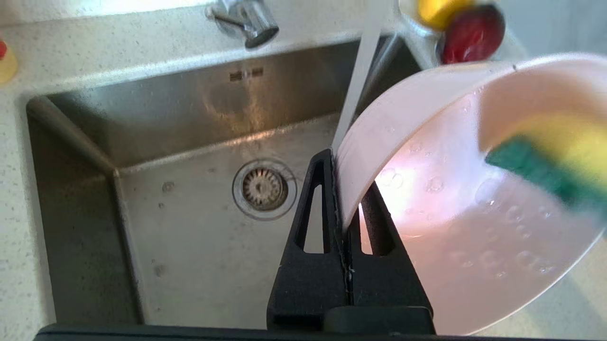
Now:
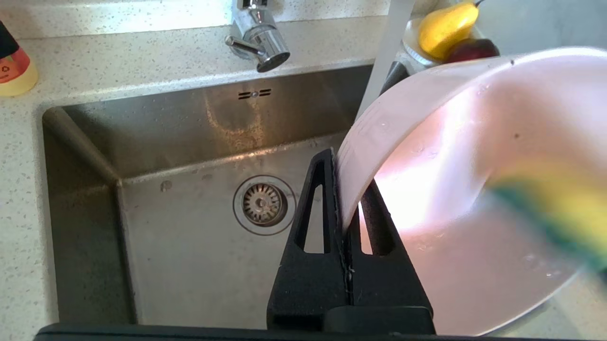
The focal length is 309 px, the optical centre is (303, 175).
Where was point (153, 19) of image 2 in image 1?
out of view
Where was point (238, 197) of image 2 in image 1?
[237, 183]
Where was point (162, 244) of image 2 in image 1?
[163, 233]
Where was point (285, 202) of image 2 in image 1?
[285, 187]
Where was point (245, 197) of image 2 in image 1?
[245, 182]
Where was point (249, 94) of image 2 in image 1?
[241, 75]
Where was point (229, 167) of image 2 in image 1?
[226, 152]
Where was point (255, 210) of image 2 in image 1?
[255, 195]
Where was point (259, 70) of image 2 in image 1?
[248, 48]
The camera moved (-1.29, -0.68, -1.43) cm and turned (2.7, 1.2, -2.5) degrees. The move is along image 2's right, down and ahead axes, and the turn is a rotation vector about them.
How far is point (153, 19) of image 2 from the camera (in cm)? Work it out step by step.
Match in image 1: out of view, so can't triangulate
Depth by eye ≈ 41.2 cm
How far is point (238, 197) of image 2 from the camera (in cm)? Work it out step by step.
Match in image 1: (237, 183)
Lens distortion: small
Corrected for the turn = (237, 183) rotated by (-2.7, -1.2, 2.5) degrees = (229, 195)
Shift in x = 229 − 238 = -9 px, too small to triangulate
Depth by eye ≈ 58.6 cm
